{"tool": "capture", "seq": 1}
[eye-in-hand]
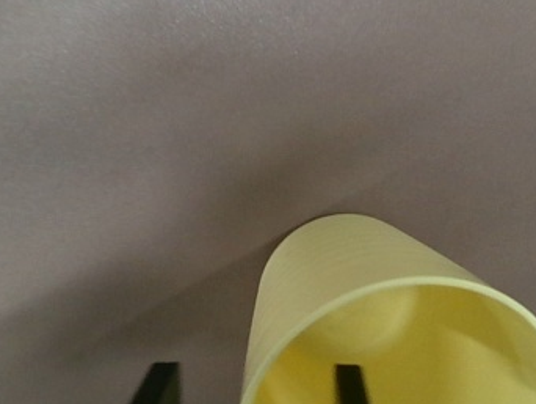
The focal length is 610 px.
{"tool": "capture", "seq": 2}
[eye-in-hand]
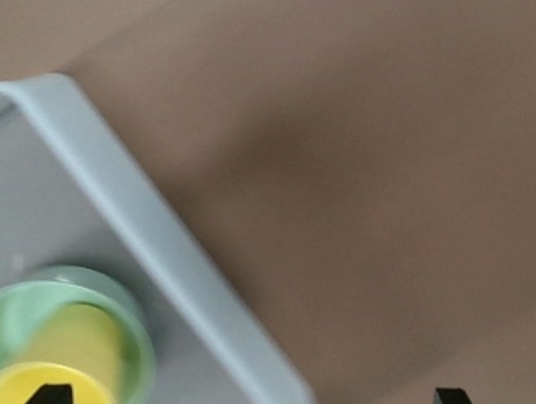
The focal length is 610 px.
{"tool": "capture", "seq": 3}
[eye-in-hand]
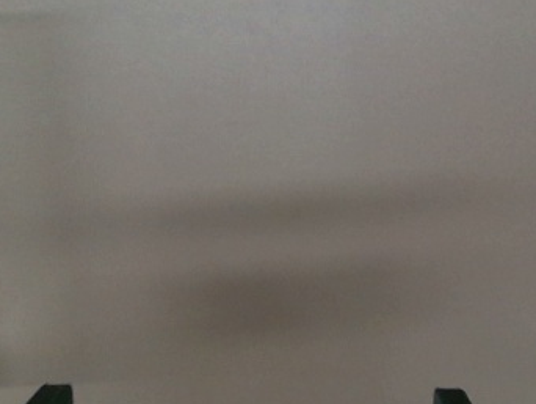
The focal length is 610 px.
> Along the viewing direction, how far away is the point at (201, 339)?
approx. 57.1cm
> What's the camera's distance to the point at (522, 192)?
approx. 53.0cm
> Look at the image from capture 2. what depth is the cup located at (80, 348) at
approx. 37.2cm
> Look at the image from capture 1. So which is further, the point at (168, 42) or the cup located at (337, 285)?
the point at (168, 42)
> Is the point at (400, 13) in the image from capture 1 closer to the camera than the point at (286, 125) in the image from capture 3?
yep
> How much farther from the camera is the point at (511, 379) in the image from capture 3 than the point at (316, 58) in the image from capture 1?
37.3cm
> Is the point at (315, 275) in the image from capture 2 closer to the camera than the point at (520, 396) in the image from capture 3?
yep
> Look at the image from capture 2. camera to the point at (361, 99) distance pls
approx. 39.8cm
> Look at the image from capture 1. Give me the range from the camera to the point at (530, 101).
approx. 20.4cm
